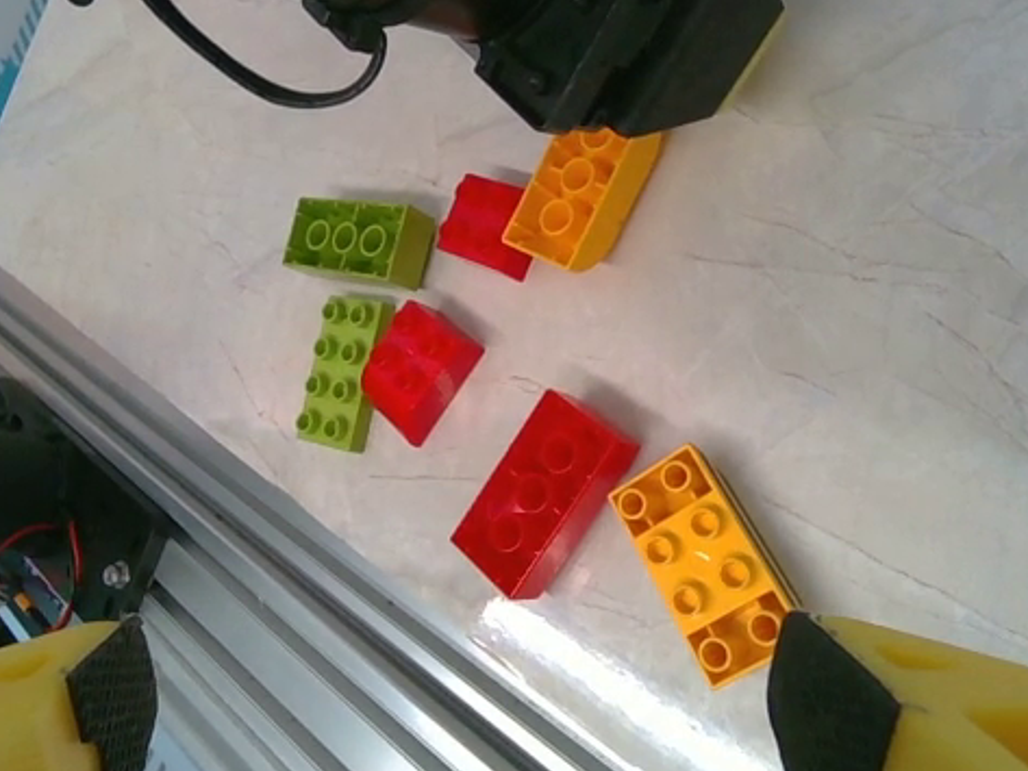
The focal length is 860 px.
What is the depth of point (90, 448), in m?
0.463
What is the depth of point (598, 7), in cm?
20.6
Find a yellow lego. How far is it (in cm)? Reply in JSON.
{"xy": [579, 198], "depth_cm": 29.8}
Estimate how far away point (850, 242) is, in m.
0.259
